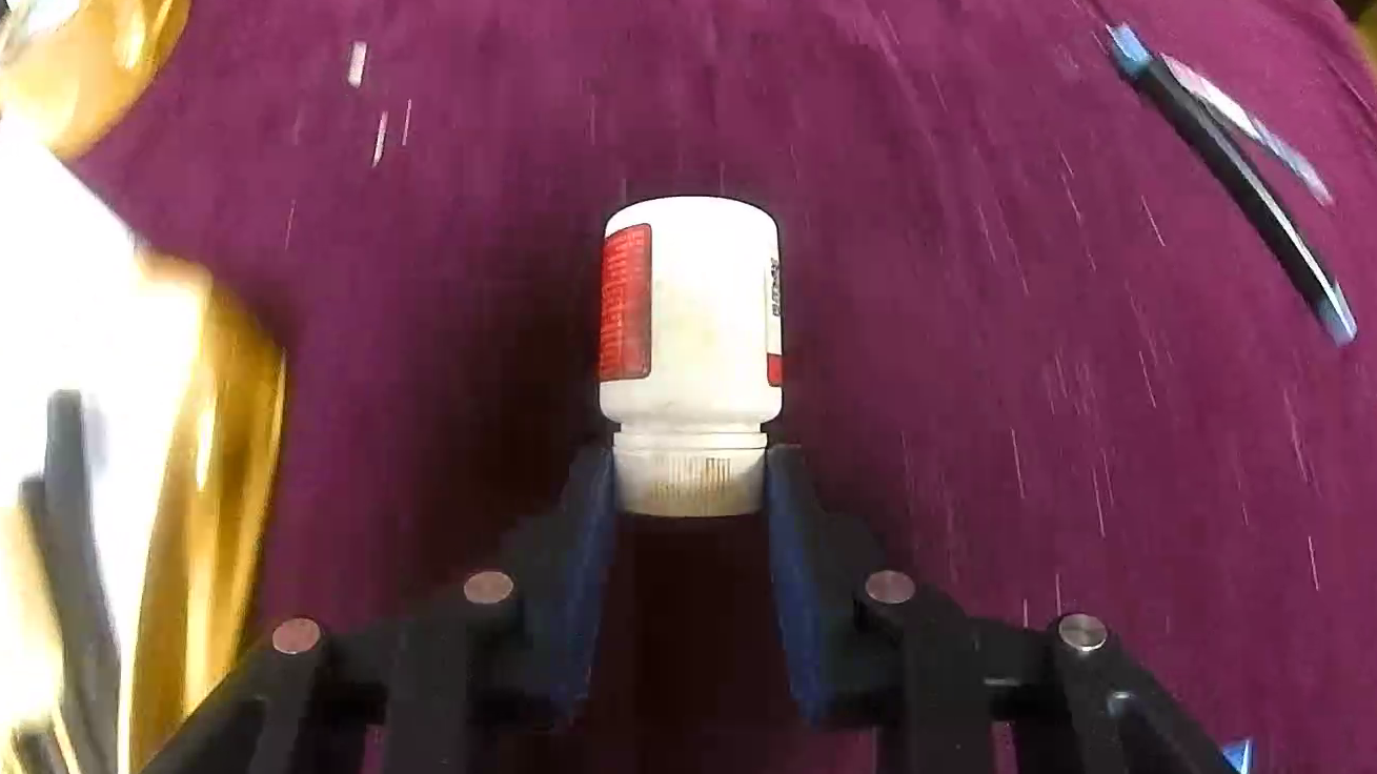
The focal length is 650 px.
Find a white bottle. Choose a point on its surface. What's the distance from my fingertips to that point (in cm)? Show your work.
Where the fingertips would meet: at (685, 467), depth ≈ 13.1 cm
White bottle: at (689, 311), depth ≈ 11.5 cm
Ahead = object depth − fingertip depth = 11.5 − 13.1 = -1.6 cm
Right of the fingertips ≈ 0.1 cm
Down from the fingertips ≈ -3.2 cm
Straight-line distance = √(ahead² + right² + down²) = √((-1.6)² + 0.1² + (-3.2)²) = 3.6 cm
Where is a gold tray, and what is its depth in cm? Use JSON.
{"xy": [202, 448], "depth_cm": 10.6}
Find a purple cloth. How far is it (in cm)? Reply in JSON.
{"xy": [824, 80], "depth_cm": 19.0}
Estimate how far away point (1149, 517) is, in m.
0.14
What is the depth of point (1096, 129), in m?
0.19
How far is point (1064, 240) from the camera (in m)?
0.17
